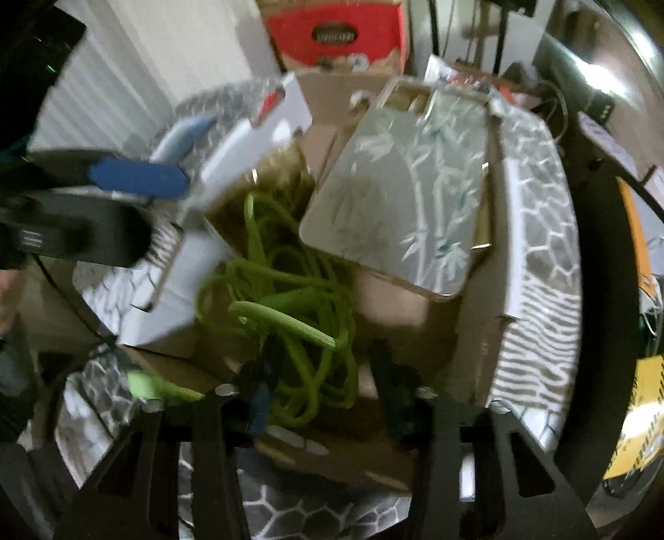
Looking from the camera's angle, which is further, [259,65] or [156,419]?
[259,65]

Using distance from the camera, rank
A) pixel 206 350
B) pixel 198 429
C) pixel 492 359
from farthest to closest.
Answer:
pixel 206 350, pixel 492 359, pixel 198 429

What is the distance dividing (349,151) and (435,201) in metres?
0.06

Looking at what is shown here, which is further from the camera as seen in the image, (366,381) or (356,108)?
(356,108)

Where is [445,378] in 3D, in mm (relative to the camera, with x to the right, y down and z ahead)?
(74, 63, 136)

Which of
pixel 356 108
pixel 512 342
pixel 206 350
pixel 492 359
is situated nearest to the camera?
pixel 492 359

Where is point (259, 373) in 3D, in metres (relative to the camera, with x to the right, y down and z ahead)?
(-0.024, 0.035, 0.084)

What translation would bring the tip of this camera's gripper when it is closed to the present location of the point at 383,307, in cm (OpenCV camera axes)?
(3.6, -1.6, 3.2)

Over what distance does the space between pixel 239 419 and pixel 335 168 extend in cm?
12.7

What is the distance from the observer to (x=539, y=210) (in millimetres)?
165

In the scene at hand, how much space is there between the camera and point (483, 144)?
0.12 m

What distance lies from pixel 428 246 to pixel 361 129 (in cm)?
8.9

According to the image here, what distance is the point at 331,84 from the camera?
0.19m

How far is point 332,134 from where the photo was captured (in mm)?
227

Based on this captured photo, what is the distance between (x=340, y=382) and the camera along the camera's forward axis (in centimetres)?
14.5

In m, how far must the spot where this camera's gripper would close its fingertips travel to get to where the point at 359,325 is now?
0.04

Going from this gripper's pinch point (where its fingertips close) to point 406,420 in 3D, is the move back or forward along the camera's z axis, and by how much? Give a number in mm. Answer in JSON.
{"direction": "back", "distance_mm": 63}

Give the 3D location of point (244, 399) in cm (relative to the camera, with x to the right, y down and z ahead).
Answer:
(-2.6, 3.9, 7.1)

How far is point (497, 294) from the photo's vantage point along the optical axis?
10.4 centimetres

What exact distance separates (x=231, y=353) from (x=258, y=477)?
0.311ft

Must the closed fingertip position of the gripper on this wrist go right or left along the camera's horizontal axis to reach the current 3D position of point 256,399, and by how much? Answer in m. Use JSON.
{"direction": "left", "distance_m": 0.023}

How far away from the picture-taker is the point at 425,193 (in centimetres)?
11.6

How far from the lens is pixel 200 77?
0.38 meters

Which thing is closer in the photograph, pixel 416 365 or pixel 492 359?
pixel 492 359

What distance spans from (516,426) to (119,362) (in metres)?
0.29

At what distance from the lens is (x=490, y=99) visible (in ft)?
0.47
